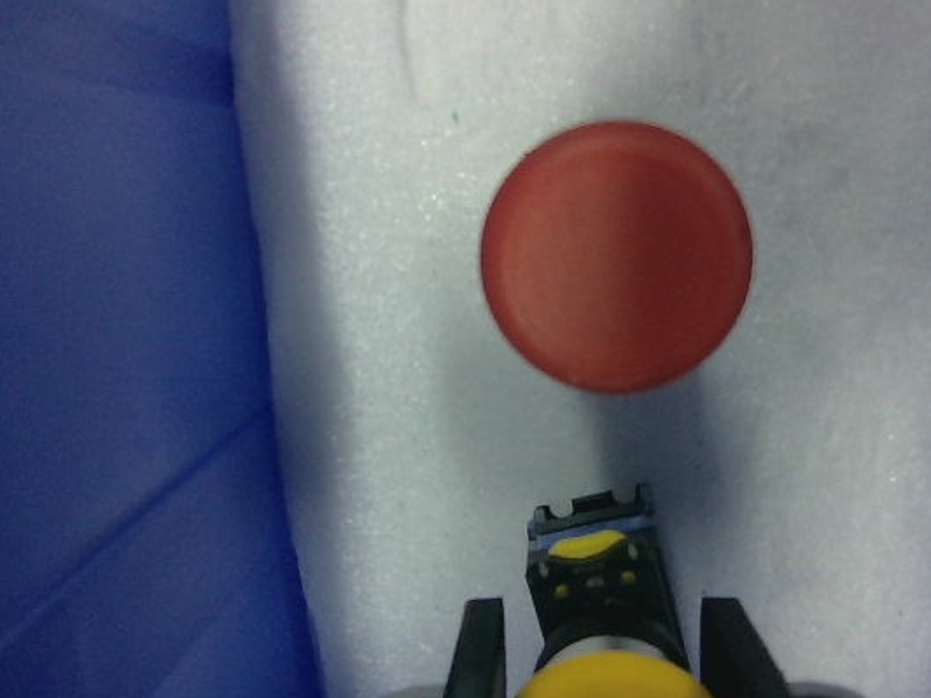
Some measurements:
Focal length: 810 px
### In a 1x2 grid whose cells are indexed by increasing x, which cell contains the blue bin at (142, 635), column 1 or column 0?
column 0

### Which vertical edge of the frame is the closest one to the blue bin at (142, 635), right or left?
left

### Suppose the red button at (616, 247) gets bumped rightward in the photo. Does that move it toward the centre?
no

